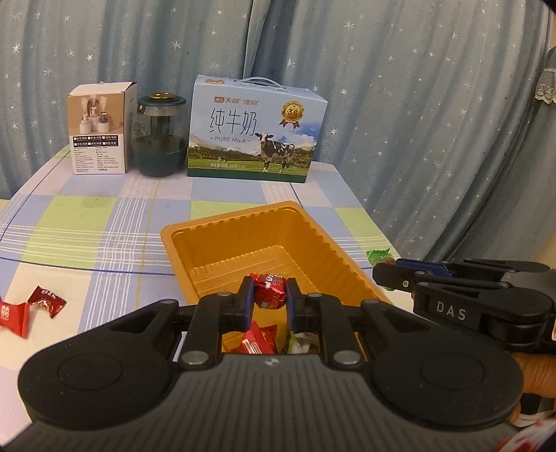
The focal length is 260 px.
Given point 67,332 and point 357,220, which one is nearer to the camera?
point 67,332

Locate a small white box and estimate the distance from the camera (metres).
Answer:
[99,128], 0.417 metres

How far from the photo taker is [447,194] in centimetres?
94.0

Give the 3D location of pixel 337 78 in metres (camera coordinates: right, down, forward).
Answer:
(0.188, -0.400, 0.641)

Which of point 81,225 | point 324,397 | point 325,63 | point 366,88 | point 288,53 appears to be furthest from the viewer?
point 366,88

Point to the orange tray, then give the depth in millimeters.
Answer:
[222,239], 352 millimeters

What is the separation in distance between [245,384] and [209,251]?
30.7cm

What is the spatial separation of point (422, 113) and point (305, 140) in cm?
59.9

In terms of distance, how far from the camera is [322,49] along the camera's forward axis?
0.59 meters

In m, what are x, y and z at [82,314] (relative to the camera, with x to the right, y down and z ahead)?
(-0.237, 0.118, 0.245)

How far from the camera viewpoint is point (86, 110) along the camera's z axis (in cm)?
38.4

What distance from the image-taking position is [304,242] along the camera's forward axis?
0.39 m

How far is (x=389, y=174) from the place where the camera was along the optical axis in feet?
3.15

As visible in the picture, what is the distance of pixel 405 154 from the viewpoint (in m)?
0.92

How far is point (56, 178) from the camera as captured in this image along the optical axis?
42.4 cm

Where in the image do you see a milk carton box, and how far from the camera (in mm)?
(255, 138), 516 mm

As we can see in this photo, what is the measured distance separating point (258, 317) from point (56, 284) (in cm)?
28.9

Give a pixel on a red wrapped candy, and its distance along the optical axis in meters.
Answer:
(269, 290), 0.137 meters

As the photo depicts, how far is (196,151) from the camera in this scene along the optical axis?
50.5 centimetres

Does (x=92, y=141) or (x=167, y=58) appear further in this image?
(x=167, y=58)

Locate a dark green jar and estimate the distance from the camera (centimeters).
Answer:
[159,136], 45.8 centimeters

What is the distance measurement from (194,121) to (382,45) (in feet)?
1.93
